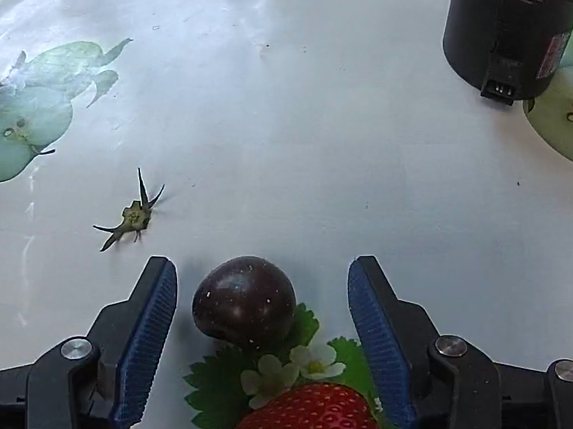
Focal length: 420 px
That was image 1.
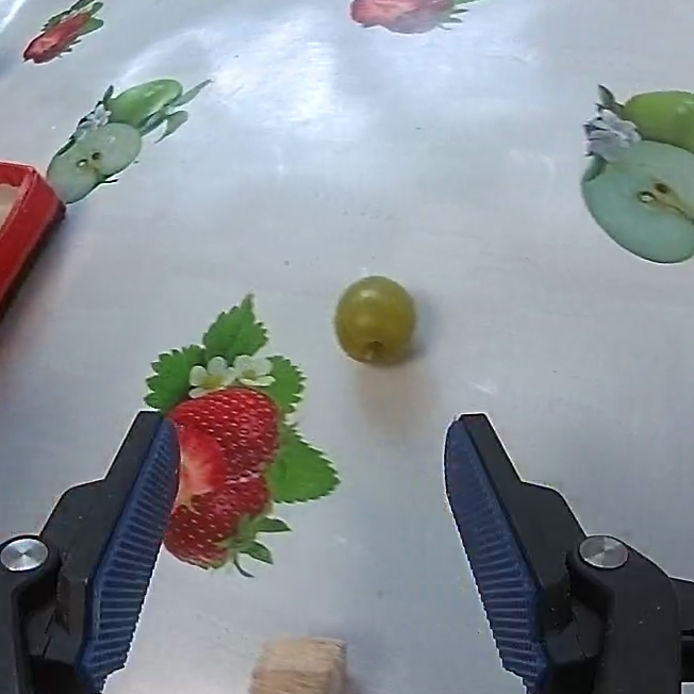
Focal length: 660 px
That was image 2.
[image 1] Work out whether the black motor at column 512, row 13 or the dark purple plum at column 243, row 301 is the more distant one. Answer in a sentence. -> The black motor is farther.
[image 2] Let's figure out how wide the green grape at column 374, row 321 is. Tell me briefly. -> Approximately 25 millimetres.
